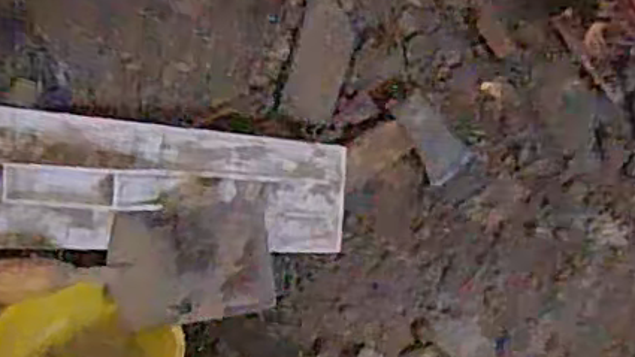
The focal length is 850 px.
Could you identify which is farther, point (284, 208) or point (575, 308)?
point (575, 308)

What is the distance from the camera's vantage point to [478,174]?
746 mm

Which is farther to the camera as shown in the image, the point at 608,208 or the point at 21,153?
the point at 608,208

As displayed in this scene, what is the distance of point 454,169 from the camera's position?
0.743 meters

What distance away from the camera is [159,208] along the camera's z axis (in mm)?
677

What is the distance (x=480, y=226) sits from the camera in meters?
0.752

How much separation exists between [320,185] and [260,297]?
0.106 metres

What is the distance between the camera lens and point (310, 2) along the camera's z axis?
2.326ft

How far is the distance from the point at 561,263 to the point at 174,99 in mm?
373

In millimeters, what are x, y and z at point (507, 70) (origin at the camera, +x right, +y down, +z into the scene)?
(165, -94, 740)

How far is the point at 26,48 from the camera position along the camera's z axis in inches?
26.87

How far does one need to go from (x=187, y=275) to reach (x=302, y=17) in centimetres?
23.4

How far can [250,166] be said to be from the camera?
0.675 m

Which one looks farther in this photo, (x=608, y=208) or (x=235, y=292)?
(x=608, y=208)

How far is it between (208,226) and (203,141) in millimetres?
68

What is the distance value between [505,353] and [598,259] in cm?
12.0

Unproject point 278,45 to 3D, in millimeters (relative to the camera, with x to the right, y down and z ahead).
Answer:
(-33, -112, 716)

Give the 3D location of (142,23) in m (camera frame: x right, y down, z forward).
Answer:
(-0.145, -0.129, 0.707)

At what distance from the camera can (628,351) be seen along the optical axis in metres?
0.772

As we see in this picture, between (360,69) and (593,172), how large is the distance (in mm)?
232

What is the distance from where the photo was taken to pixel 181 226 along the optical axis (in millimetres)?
677
